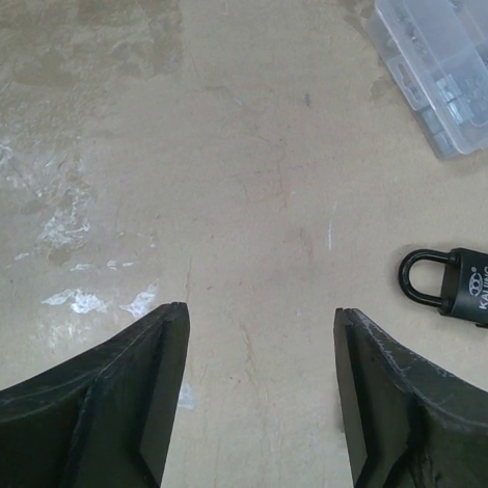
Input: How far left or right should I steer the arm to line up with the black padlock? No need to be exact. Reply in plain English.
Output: Best guess: 15cm to the right.
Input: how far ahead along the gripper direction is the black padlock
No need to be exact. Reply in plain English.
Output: The black padlock is 10cm ahead.
